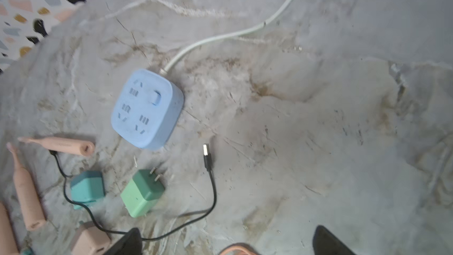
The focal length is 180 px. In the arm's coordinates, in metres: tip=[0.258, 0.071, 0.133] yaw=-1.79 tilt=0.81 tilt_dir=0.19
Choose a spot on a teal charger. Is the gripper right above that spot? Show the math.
Teal charger: at (87, 189)
Going straight down, the gripper lands at: (268, 211)
Offset right in the picture ≈ -0.265 m
Offset up in the picture ≈ 0.018 m
Picture right, in the arm's axes = (cos(yaw), sin(yaw)) = (cos(-1.79), sin(-1.79)) = (-0.217, -0.976)
Picture up, in the arm's axes = (-sin(yaw), cos(yaw)) = (0.976, -0.217)
Move = offset right · picture right + offset up · picture up = -0.265 · (-0.217, -0.976) + 0.018 · (0.976, -0.217) = (0.075, 0.255) m
Goal = tip + move = (0.258, 0.071) + (0.075, 0.255) = (0.333, 0.326) m
Distance to move = √(0.075² + 0.255²) = 0.266 m
Lined up (within 0.02 m)? 0.266 ≥ 0.02, so no
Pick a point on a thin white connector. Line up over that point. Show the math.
Thin white connector: at (234, 34)
Going straight down, the gripper lands at: (268, 211)
Offset right in the picture ≈ -0.034 m
Offset up in the picture ≈ 0.215 m
Picture right, in the arm's axes = (cos(yaw), sin(yaw)) = (cos(-1.79), sin(-1.79)) = (-0.217, -0.976)
Picture up, in the arm's axes = (-sin(yaw), cos(yaw)) = (0.976, -0.217)
Move = offset right · picture right + offset up · picture up = -0.034 · (-0.217, -0.976) + 0.215 · (0.976, -0.217) = (0.217, -0.013) m
Goal = tip + move = (0.258, 0.071) + (0.217, -0.013) = (0.475, 0.058) m
Distance to move = √(0.217² + (-0.013)²) = 0.217 m
Lined up before moving (within 0.02 m)? 0.217 ≥ 0.02, so no
